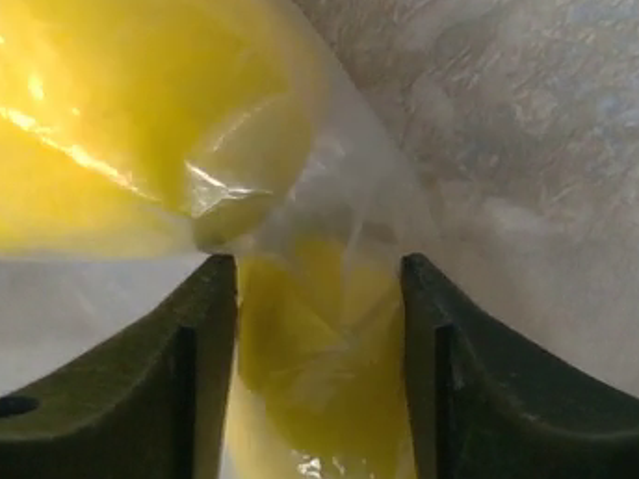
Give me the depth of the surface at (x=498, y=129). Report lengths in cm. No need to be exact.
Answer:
16 cm
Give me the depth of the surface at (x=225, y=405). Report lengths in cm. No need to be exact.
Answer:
13 cm
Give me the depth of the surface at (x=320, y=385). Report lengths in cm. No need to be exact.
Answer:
14 cm
